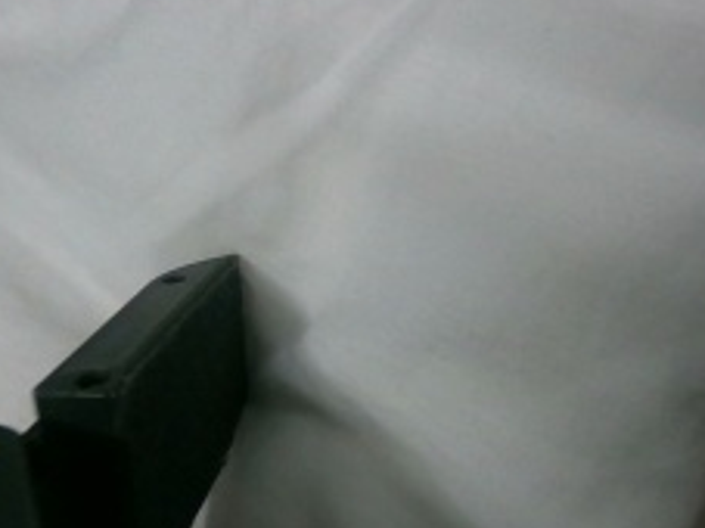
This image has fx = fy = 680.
How far back from the lens is pixel (20,327), in inches? -> Around 5.3 in.
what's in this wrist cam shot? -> A dark gripper finger with two small holes reaches in from the lower left over softly wrinkled, whitish-grey fabric that fills the rest of the view.
How far from the camera would you say the cloth near (507,181) is, in inches? -> Roughly 3.3 in from the viewpoint.
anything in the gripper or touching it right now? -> Looks to be touching the pale fabric; can't tell if it's gripped.
